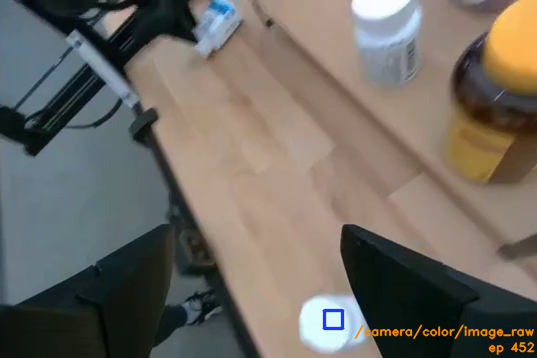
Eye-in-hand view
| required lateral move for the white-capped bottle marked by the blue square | Right |
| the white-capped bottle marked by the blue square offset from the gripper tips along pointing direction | 9.4 centimeters |
